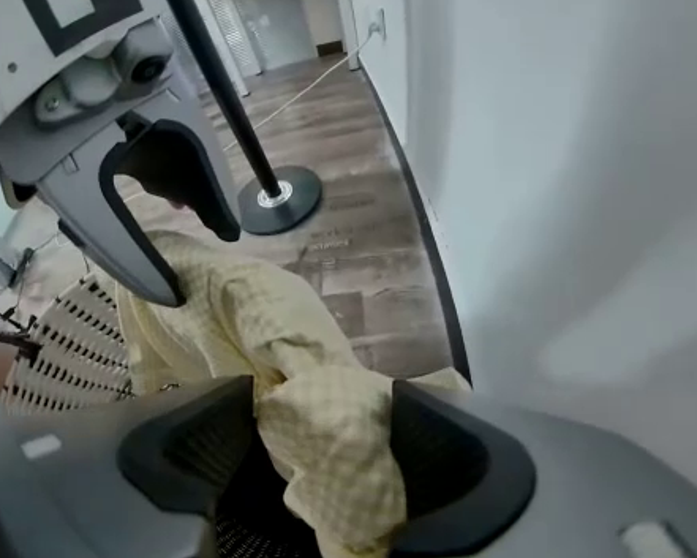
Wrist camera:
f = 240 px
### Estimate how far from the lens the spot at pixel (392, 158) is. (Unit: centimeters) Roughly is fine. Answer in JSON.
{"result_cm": 68}

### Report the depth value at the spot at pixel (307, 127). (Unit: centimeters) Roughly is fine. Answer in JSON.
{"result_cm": 84}

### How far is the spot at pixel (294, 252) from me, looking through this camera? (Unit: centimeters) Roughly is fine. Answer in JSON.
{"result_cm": 58}

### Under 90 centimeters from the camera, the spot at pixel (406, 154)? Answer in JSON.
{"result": true}

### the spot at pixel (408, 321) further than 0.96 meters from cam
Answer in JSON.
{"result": false}

